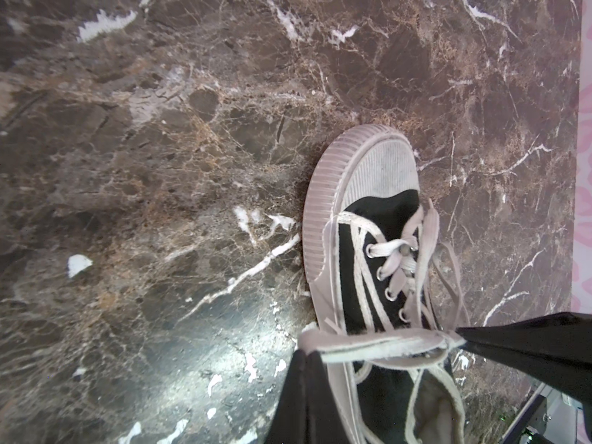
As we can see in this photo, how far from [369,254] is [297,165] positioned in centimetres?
7.7

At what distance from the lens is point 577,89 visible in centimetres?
43.4

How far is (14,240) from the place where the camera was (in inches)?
4.56

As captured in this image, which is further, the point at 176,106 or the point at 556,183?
the point at 556,183

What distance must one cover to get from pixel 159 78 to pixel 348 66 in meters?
0.135

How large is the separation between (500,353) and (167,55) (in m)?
0.248

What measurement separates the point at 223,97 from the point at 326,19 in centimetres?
10.0

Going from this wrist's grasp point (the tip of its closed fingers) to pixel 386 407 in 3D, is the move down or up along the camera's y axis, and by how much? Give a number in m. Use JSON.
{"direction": "down", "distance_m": 0.055}

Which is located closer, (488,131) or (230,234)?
(230,234)

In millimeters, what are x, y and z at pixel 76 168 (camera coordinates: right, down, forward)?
(-106, -24, 124)

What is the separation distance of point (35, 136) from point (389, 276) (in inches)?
7.84

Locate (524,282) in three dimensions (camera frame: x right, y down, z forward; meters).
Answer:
(0.366, 0.090, 0.385)

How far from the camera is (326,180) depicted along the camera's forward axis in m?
0.162

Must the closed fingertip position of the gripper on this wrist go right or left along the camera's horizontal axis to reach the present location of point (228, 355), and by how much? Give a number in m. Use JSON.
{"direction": "left", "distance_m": 0.047}

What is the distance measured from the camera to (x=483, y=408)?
0.349m

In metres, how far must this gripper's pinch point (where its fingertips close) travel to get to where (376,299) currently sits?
0.081

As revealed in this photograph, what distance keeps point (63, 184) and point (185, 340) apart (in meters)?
0.100

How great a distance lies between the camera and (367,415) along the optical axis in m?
0.152

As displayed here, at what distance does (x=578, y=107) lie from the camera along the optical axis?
444mm

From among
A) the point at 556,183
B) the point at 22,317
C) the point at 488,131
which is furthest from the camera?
the point at 556,183

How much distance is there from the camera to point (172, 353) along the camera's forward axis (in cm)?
15.0

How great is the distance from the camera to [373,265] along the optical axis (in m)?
0.162

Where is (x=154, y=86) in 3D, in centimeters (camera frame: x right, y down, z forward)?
(-7.6, -6.8, 13.6)

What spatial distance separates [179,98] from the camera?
14.2 cm

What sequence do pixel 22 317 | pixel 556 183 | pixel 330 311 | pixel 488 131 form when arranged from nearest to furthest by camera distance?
pixel 22 317, pixel 330 311, pixel 488 131, pixel 556 183

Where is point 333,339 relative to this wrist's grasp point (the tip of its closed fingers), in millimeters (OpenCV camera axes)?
(13, -6, 8)

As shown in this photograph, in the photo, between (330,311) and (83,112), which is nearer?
(83,112)
